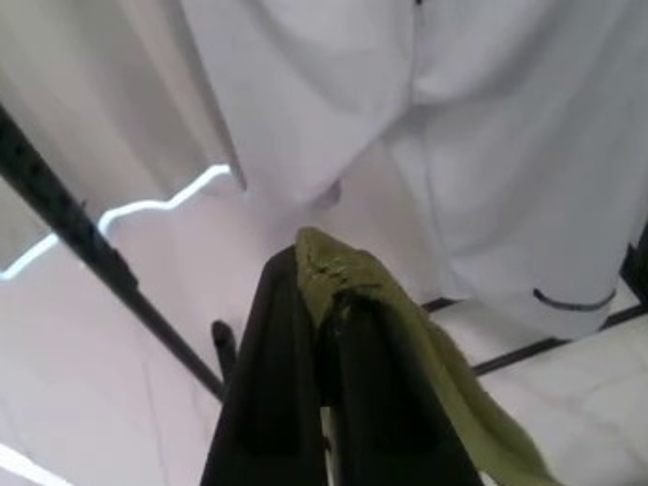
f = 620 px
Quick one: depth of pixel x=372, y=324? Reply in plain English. Pixel x=372, y=324 has a depth from the camera of 3.5 inches.
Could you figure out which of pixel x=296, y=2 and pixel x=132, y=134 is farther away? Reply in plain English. Between pixel x=296, y=2 and pixel x=132, y=134, the greater distance from the camera belongs to pixel x=132, y=134.
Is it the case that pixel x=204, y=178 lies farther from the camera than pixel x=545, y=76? yes
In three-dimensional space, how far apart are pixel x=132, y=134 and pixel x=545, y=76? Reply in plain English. The Euclidean distance from pixel x=132, y=134 to pixel x=545, y=76 measures 37.8 inches.
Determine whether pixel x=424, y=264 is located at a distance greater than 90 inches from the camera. no
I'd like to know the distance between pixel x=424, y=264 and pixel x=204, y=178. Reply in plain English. The distance separating pixel x=424, y=264 and pixel x=204, y=178 is roughly 22.0 inches.
